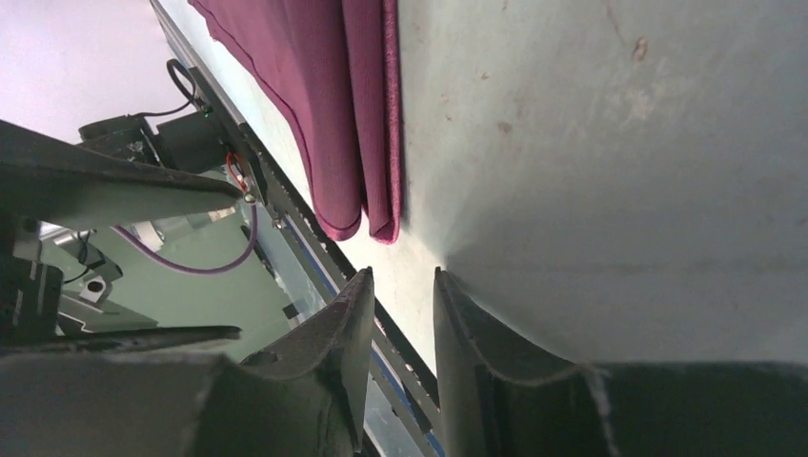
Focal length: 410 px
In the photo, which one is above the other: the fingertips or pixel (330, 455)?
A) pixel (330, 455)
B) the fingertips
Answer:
B)
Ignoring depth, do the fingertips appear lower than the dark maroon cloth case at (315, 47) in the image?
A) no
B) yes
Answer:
B)
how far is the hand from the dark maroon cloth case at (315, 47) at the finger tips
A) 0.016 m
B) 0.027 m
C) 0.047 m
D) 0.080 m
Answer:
D)
